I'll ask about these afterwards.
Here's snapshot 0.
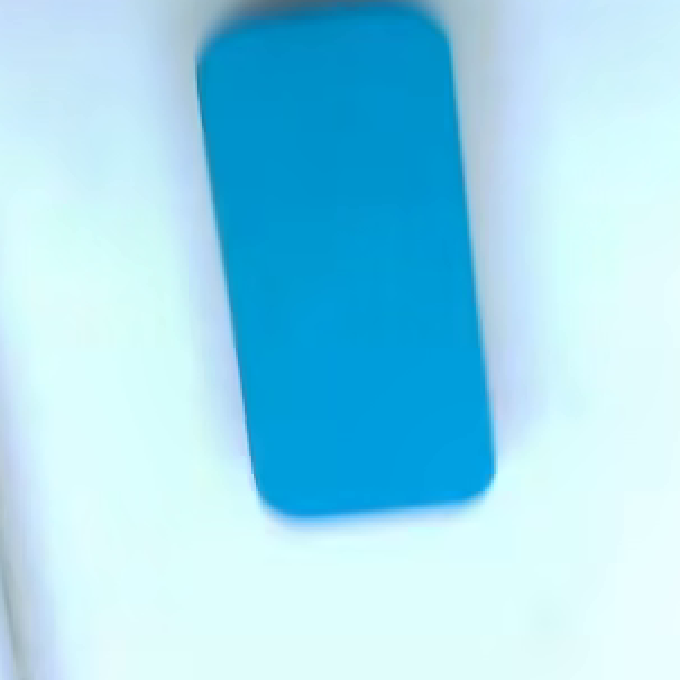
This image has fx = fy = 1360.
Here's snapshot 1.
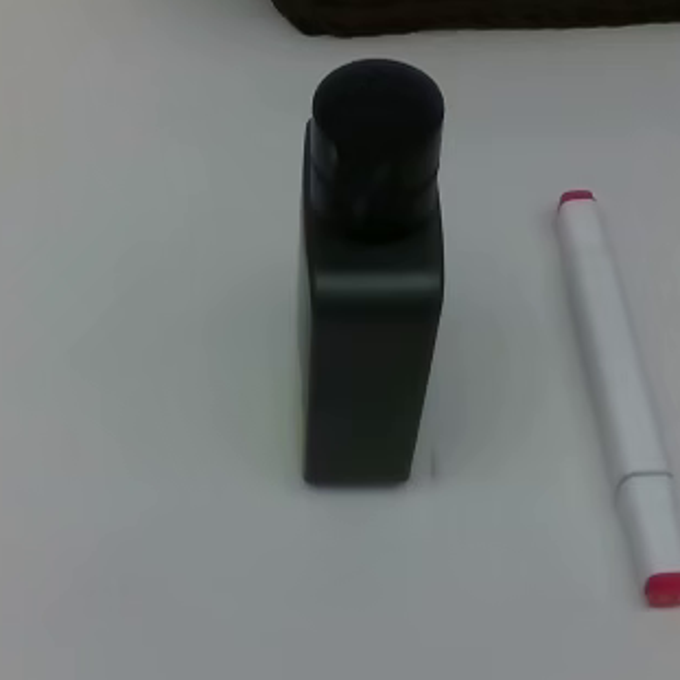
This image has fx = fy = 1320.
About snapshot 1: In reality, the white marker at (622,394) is 17 mm wide.
